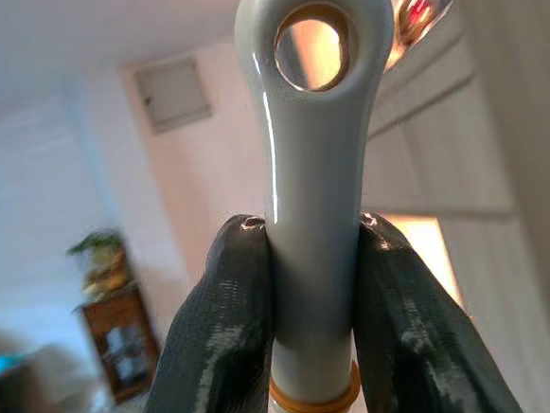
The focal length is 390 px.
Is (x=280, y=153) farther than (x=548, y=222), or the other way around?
(x=548, y=222)

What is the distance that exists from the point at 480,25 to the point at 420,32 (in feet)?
0.555

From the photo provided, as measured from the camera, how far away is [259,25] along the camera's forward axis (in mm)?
65

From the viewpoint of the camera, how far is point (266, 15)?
6.4 centimetres

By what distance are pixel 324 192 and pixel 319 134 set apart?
0.011 metres

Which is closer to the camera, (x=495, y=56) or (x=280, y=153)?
(x=280, y=153)

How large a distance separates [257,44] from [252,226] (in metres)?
0.035

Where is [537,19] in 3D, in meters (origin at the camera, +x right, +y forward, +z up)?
(0.558, 0.808, 0.397)

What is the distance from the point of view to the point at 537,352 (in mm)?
874

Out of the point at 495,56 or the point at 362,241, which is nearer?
the point at 362,241

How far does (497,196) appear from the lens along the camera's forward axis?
85.1 centimetres

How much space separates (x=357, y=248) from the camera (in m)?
0.081

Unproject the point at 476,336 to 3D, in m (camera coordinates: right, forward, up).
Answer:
(0.033, 0.063, -0.022)

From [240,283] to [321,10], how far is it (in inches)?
1.94

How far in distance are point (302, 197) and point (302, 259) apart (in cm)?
1.3

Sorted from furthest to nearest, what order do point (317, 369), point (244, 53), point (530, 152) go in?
1. point (530, 152)
2. point (317, 369)
3. point (244, 53)

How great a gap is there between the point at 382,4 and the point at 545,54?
97.3 centimetres

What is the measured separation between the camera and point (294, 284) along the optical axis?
0.080 meters

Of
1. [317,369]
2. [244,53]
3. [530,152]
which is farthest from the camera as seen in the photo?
[530,152]

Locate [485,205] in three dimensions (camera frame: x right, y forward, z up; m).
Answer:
(0.499, 0.901, 0.003)

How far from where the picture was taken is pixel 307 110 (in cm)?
6.7

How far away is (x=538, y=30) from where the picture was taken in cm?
80.8

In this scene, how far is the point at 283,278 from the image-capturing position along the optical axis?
0.081 m
